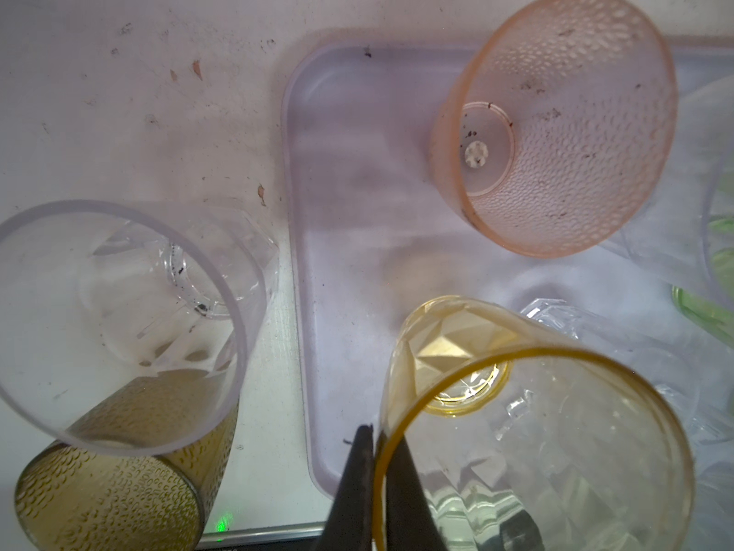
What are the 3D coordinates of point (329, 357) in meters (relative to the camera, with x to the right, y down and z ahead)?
(-0.024, 0.049, 0.200)

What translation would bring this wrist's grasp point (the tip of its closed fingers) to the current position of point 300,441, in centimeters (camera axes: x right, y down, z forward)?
(-4.9, 6.0, 12.6)

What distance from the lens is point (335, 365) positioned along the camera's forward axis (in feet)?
0.66

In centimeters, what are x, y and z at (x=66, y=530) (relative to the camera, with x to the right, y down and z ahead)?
(-12.6, 10.0, 13.5)

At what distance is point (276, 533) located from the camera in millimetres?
244

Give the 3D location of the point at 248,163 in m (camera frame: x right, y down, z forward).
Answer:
(-0.064, -0.057, 0.168)

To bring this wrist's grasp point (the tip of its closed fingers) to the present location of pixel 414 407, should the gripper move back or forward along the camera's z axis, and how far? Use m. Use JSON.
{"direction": "back", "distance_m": 0.018}

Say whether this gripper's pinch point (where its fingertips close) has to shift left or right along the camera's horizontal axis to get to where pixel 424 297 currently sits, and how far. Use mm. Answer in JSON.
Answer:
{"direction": "right", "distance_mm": 34}

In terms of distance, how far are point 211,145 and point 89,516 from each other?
16.5 cm

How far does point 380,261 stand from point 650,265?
17.2 centimetres

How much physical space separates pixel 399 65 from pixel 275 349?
16.8 cm

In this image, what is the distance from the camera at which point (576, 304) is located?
0.643ft

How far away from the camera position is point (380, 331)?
0.20 m

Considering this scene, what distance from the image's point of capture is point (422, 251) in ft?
0.60

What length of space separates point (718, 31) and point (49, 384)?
34.2 centimetres

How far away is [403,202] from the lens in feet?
0.57

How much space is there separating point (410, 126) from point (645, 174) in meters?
0.10

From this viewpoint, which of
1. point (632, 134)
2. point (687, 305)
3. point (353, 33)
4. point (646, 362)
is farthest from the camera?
point (646, 362)

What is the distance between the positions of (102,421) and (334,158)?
14.5 centimetres

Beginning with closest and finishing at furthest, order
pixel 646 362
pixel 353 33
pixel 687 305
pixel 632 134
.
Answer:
pixel 632 134 < pixel 353 33 < pixel 687 305 < pixel 646 362

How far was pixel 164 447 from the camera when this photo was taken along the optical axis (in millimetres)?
113

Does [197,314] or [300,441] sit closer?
[197,314]

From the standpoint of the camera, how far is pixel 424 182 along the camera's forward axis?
172mm

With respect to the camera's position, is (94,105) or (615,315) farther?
(615,315)

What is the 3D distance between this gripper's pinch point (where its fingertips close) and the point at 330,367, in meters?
0.11

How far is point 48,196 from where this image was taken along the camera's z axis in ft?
0.56

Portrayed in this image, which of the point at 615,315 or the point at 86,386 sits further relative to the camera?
the point at 615,315
